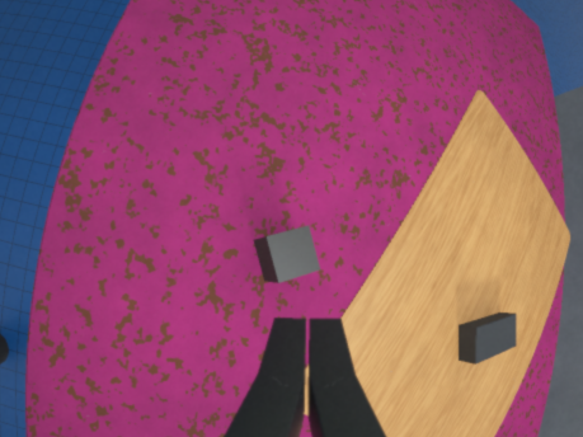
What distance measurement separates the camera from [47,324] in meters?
0.208

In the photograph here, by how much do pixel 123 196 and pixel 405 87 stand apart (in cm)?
30.3

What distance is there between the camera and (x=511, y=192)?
41.0cm

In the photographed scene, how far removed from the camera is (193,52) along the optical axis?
27.5 centimetres

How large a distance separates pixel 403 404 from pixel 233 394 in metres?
0.173

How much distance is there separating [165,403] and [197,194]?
0.529 feet

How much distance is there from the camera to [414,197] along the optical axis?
0.342 m

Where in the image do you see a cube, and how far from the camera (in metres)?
(287, 254), 0.248 metres

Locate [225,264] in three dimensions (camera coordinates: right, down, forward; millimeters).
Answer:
(-50, 35, 264)

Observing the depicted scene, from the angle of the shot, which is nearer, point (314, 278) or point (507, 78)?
point (314, 278)

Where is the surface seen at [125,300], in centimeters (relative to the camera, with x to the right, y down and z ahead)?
(-12.0, 5.8, 23.3)

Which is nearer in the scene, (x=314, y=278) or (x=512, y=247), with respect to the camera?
(x=314, y=278)

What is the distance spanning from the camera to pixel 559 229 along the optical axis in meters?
0.460

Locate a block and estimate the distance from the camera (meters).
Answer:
(487, 337), 0.325 meters

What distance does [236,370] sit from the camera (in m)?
0.256

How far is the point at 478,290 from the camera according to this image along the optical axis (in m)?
0.363

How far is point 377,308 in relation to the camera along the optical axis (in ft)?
1.012

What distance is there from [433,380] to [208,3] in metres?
0.436
